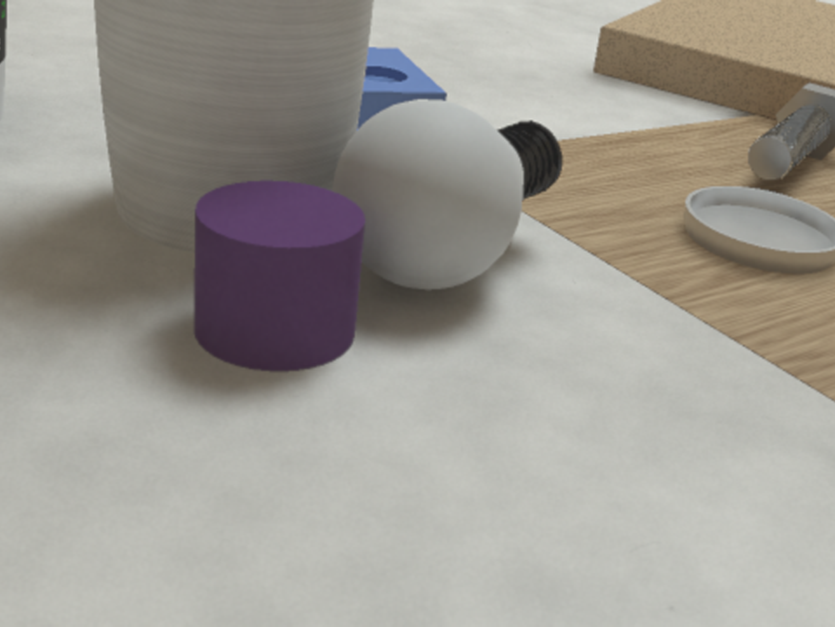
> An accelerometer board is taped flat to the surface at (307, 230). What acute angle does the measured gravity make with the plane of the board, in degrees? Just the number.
90
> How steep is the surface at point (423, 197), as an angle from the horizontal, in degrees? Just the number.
70
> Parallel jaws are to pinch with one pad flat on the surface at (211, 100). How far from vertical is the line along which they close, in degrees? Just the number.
87
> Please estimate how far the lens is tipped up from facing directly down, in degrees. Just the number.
62
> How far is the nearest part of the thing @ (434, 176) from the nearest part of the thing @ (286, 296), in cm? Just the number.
0.7
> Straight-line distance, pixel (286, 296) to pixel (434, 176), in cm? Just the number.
5.7
